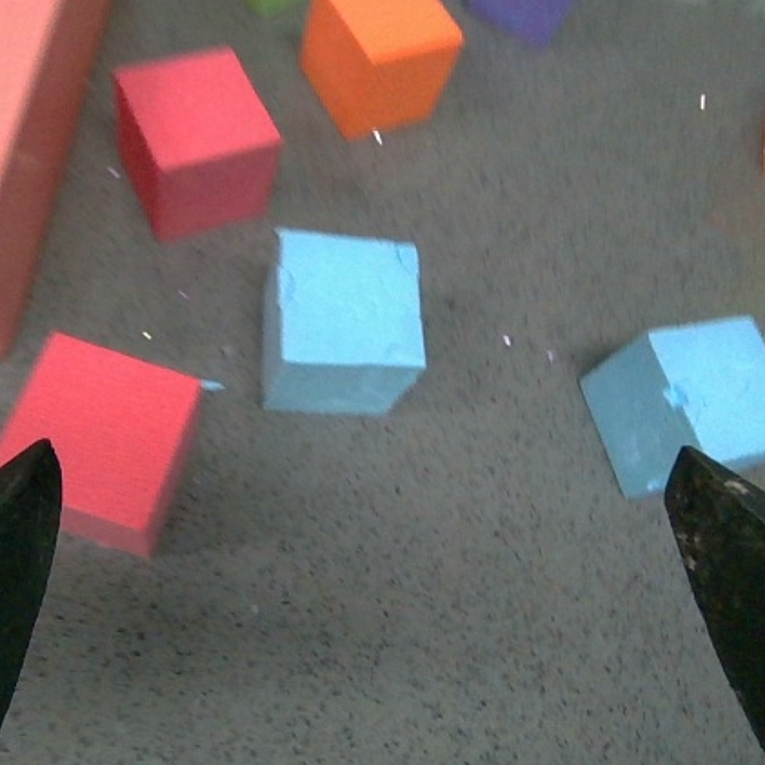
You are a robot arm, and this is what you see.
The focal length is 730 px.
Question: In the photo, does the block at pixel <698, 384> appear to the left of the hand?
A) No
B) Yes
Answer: A

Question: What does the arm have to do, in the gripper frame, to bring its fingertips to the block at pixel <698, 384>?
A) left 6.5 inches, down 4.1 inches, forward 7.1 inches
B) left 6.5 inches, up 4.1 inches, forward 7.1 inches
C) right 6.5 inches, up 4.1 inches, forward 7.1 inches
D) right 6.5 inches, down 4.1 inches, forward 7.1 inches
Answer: D

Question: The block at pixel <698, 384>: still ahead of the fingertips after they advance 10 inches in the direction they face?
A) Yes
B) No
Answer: B

